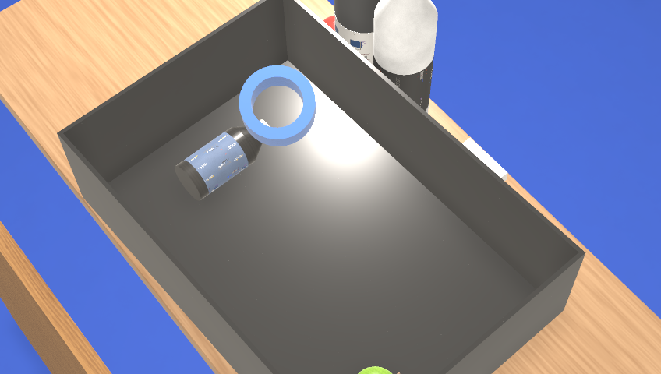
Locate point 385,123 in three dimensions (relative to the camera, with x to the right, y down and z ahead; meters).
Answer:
(0.081, -0.094, 1.611)

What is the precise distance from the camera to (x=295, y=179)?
1643mm

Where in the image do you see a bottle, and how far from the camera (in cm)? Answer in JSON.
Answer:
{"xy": [218, 161], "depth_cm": 159.3}

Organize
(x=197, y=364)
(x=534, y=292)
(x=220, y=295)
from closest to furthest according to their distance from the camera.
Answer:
(x=534, y=292) < (x=220, y=295) < (x=197, y=364)

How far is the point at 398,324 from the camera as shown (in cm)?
151.6

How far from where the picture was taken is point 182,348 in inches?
98.89

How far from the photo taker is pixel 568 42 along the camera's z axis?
296.2 centimetres

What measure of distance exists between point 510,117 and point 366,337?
4.745 ft

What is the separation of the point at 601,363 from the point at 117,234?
0.706 meters

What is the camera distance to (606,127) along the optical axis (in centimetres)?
281.4

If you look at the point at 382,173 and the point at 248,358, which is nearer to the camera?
the point at 248,358

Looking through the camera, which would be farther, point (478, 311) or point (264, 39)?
point (264, 39)

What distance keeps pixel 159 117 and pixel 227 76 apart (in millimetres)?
127

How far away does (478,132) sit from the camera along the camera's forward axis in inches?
110.71

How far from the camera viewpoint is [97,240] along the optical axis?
266.5 cm

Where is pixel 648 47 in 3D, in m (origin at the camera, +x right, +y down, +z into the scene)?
(0.855, -0.375, 2.948)

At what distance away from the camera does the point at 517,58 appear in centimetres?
293.7

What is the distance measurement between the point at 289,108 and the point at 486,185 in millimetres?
383
